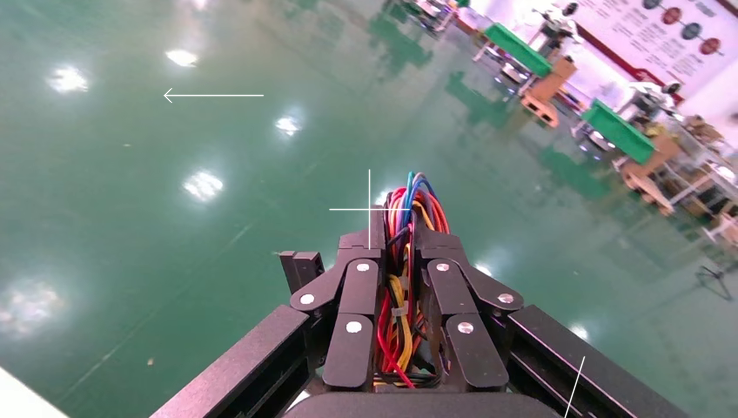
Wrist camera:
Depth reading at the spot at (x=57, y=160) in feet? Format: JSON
{"result_ft": 4.4}
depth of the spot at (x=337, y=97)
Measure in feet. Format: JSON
{"result_ft": 8.8}
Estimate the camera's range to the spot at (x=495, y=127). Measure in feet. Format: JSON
{"result_ft": 13.0}
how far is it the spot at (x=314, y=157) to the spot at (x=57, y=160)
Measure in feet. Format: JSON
{"result_ft": 3.6}
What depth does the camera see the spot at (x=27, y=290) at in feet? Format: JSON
{"result_ft": 3.4}
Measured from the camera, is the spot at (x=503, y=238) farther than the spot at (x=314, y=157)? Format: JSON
{"result": true}
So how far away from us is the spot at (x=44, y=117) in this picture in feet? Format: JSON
{"result_ft": 4.7}
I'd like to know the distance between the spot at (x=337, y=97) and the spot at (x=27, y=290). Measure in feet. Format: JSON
{"result_ft": 6.7}
